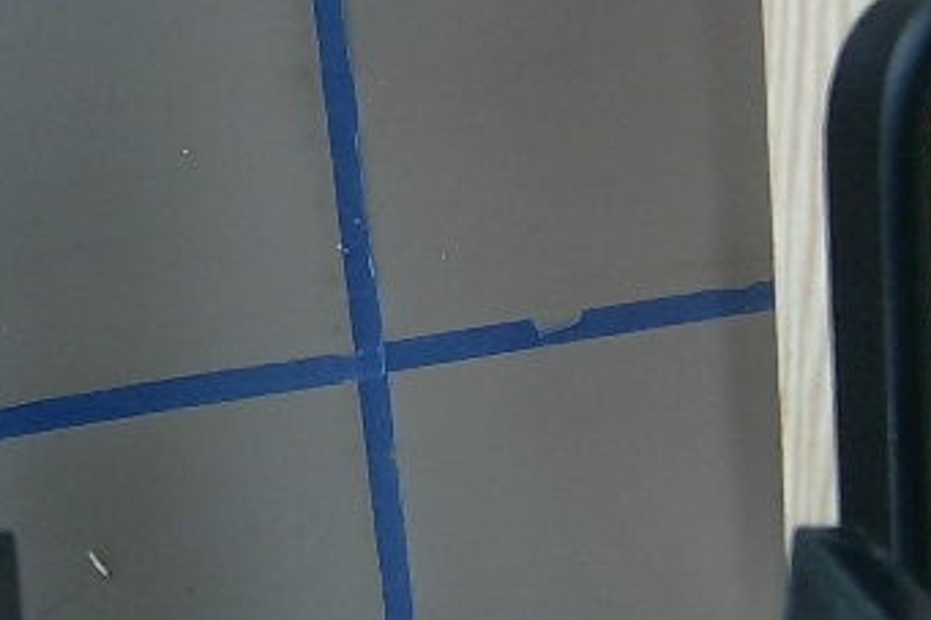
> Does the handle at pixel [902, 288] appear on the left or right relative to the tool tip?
Right.
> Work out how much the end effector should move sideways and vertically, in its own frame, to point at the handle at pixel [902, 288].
Move the gripper 6.9 cm right and 3.0 cm up.
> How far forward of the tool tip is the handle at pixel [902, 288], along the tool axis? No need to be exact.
1 inch.
